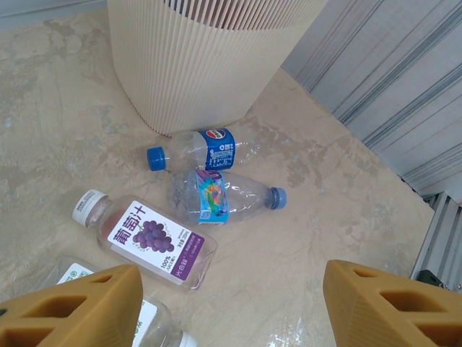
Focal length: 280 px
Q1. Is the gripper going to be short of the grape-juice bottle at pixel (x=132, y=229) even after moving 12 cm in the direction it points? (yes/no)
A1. Yes.

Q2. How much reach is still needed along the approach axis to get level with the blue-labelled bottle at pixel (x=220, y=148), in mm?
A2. 282 mm.

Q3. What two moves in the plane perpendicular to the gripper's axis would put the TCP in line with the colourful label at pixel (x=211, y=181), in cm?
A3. Left by 2.4 cm, then down by 9.3 cm.

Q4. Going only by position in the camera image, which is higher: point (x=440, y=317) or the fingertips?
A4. The fingertips.

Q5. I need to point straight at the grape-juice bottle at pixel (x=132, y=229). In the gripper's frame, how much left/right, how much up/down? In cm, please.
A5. Left by 10.5 cm, then down by 11.6 cm.

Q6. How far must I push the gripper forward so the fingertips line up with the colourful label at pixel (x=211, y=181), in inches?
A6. 9.5 in.

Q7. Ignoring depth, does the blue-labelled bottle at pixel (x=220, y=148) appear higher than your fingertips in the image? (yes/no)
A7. Yes.

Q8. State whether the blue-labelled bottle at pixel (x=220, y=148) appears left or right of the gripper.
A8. Left.

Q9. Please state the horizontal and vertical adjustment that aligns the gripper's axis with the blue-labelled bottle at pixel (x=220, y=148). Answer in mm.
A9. Left by 13 mm, then down by 65 mm.

